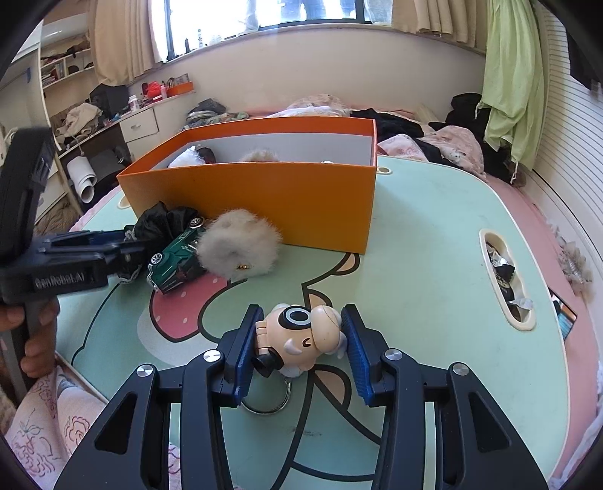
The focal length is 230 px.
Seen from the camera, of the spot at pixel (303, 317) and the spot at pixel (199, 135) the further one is the spot at pixel (199, 135).
